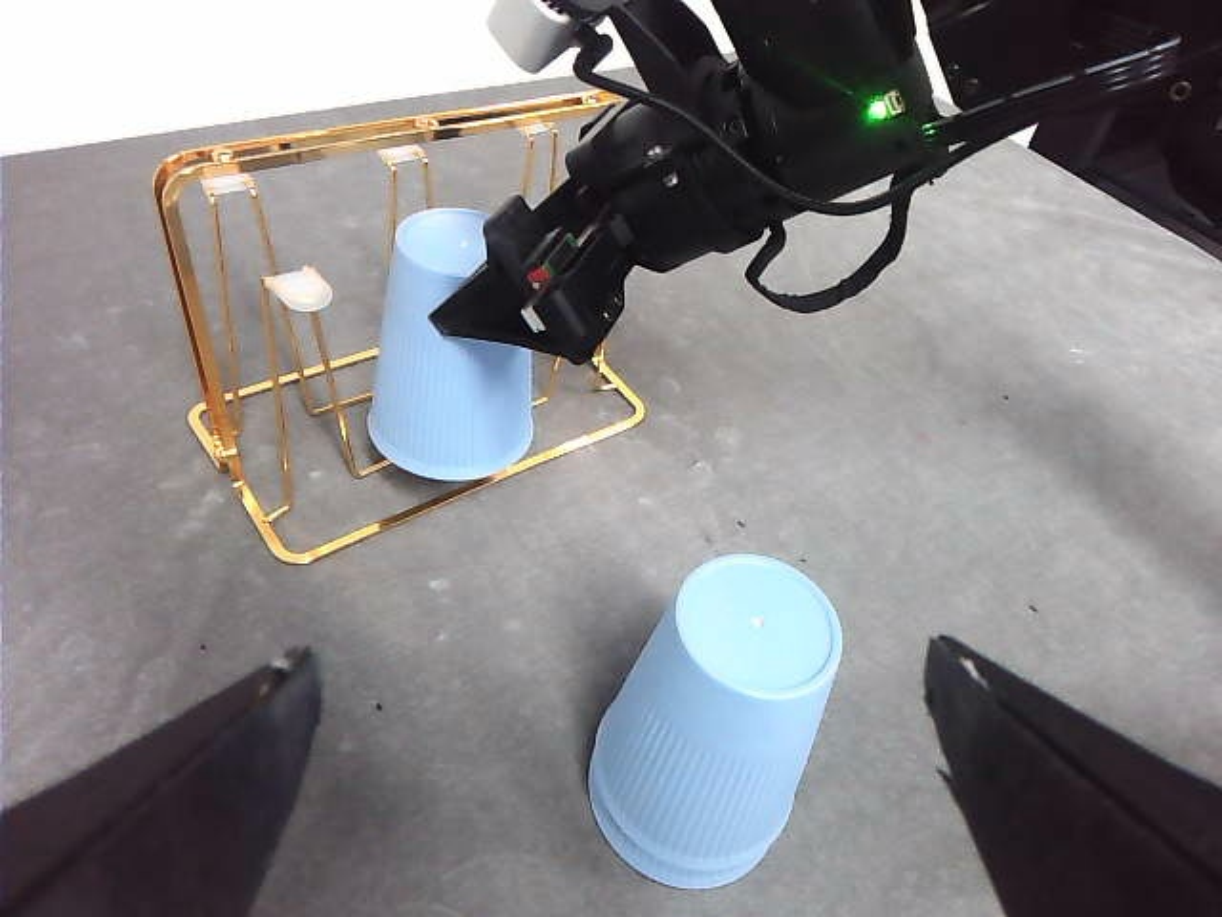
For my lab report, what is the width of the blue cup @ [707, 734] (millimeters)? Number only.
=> 71
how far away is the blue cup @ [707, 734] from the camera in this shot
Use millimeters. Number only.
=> 287
